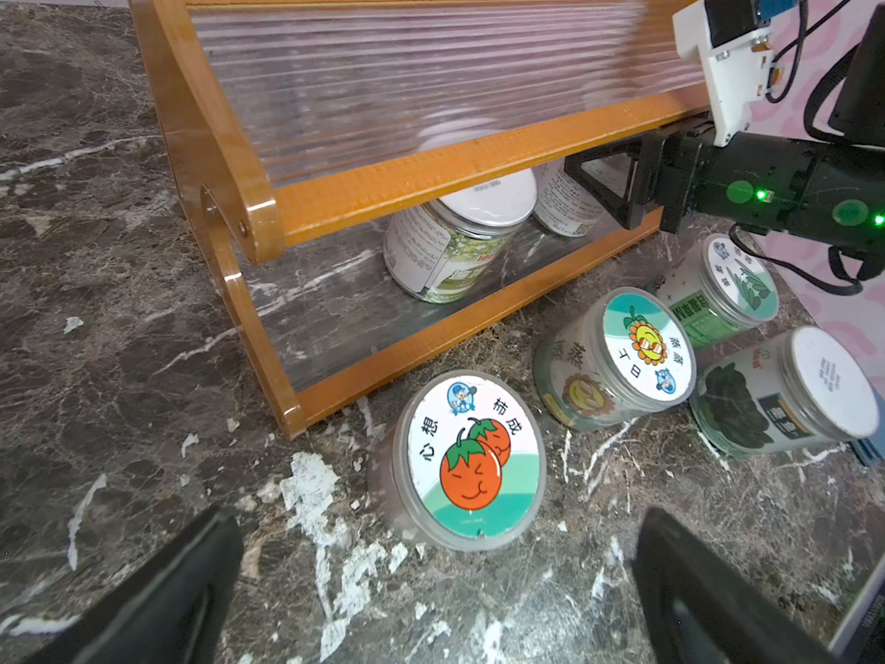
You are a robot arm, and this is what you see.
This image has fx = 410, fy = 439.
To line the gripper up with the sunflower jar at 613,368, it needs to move 0.119 metres to the right.
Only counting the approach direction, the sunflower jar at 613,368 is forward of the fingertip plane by 0.161 metres.
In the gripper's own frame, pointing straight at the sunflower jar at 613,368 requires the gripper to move down.
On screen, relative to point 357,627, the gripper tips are higher.
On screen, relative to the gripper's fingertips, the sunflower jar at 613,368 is higher.
